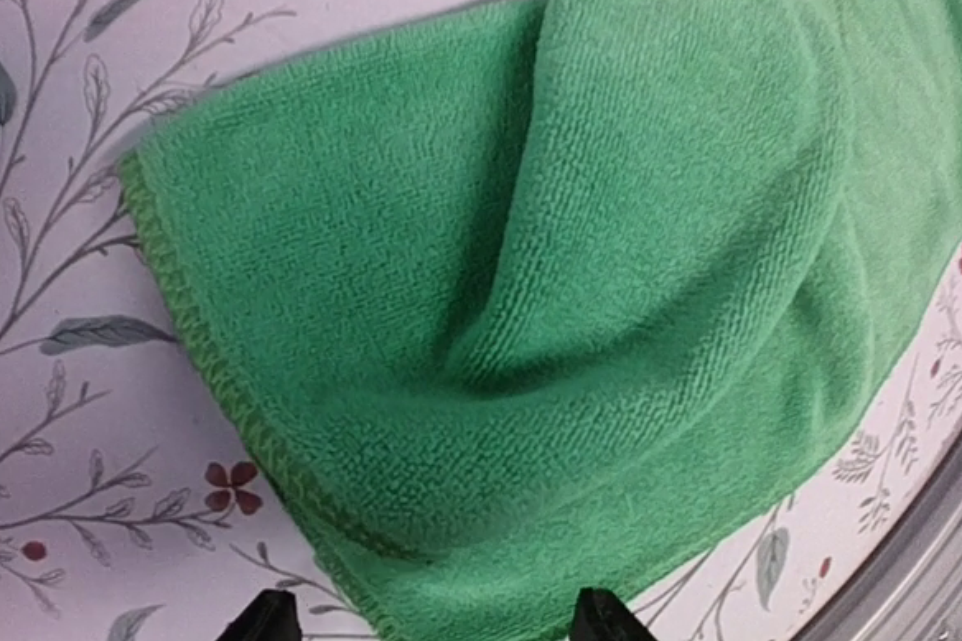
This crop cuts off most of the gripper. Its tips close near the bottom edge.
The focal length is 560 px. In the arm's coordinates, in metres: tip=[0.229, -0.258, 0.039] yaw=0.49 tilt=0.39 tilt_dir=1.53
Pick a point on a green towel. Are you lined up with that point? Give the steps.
Green towel: at (541, 282)
Going straight down, the gripper lands at: (406, 534)
Gap right in the picture ~ 0.022 m
Gap up in the picture ~ 0.060 m
Picture right, in the arm's axes = (cos(yaw), sin(yaw)) = (cos(0.49), sin(0.49)) = (0.882, 0.471)
Picture up, in the arm's axes = (-sin(yaw), cos(yaw)) = (-0.471, 0.882)
Move = gap right * picture right + gap up * picture up = 0.022 * (0.882, 0.471) + 0.060 * (-0.471, 0.882) = (-0.009, 0.063) m
Goal = tip + move = (0.229, -0.258) + (-0.009, 0.063) = (0.220, -0.195) m
Distance to move = sqrt((-0.009)**2 + 0.063**2) = 0.064 m
Lined up (within 0.02 m)? 0.064 >= 0.02, so no
